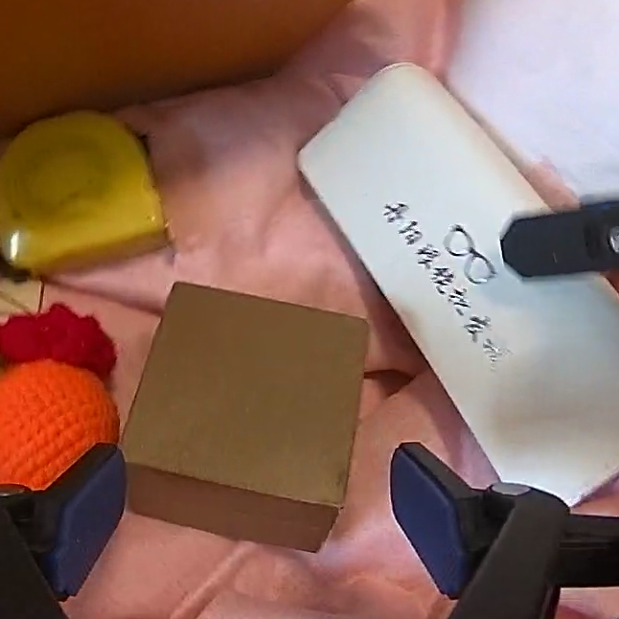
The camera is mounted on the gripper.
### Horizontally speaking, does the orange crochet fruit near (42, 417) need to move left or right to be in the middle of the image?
right

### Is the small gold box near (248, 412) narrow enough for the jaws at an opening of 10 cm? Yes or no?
yes

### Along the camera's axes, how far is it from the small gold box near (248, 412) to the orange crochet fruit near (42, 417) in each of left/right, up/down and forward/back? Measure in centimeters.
left 5.0 cm, down 0.0 cm, back 1.2 cm

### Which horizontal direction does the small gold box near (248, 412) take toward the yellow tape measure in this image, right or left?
left

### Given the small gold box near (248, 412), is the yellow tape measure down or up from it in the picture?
up

